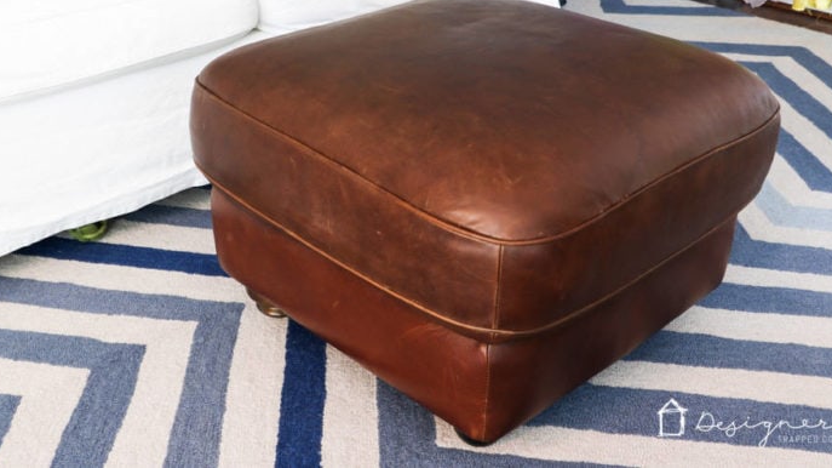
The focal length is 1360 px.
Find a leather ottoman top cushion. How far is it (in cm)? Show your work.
Location: (488, 153)
Edge pixels: (193, 129), (764, 163)
Size in pixels = sqrt((764 - 193)^2 + (163 - 129)^2) = 572 px
Physical size ≈ 86.0 cm
Distance = focal length * physical size / size in pixels = 1360 * 86.0 / 572 = 204.5 cm
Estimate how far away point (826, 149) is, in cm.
297.5
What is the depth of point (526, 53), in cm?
218.9
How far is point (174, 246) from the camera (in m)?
2.60
